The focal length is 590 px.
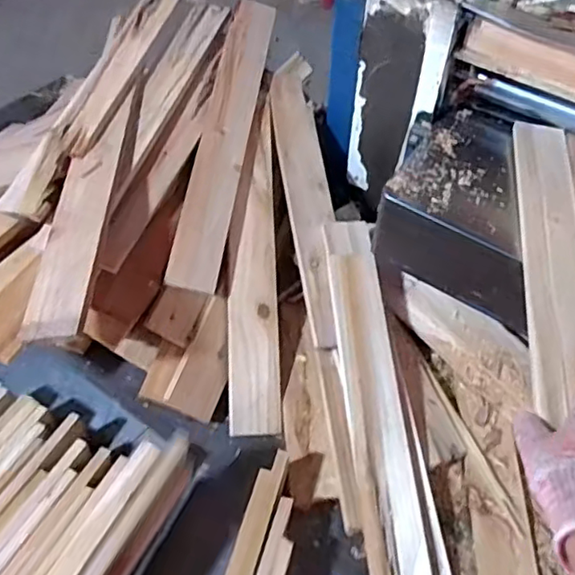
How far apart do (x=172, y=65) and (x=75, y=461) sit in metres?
0.567

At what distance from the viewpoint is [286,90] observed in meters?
0.915

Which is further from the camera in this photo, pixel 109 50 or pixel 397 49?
pixel 109 50

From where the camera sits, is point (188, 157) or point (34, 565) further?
point (188, 157)

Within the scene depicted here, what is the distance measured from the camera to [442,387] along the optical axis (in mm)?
850

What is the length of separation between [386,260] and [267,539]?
373 millimetres

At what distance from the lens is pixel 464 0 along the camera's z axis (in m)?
0.665

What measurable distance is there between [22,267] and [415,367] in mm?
534

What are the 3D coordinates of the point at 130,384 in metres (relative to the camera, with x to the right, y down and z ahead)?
(-0.216, 0.129, 0.859)

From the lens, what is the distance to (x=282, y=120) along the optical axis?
90.4 centimetres

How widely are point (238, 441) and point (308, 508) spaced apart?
12.7 centimetres

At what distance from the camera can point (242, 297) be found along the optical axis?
829 mm

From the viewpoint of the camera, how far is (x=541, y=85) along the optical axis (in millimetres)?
688

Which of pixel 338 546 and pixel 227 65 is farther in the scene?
pixel 227 65

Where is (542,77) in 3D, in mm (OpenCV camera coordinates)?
(320, -265, 691)

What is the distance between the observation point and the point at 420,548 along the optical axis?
27.24 inches

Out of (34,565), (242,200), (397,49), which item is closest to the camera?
(34,565)

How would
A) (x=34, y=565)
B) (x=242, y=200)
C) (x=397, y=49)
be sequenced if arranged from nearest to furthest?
(x=34, y=565) < (x=397, y=49) < (x=242, y=200)

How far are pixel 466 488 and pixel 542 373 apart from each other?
0.255 meters

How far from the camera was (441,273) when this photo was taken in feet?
2.472

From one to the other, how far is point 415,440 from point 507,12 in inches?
21.14

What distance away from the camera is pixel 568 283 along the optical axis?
2.039 feet

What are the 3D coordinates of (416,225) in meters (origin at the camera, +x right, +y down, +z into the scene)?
(0.166, -0.083, 0.734)
